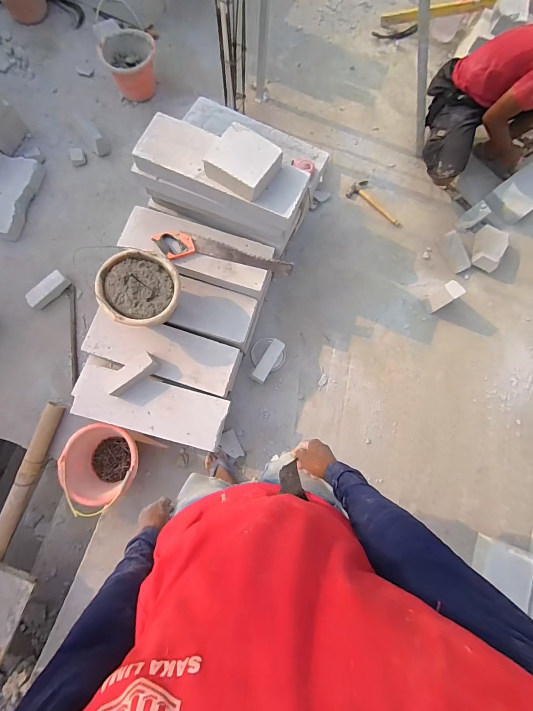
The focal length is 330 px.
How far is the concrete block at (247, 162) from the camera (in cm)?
109.1
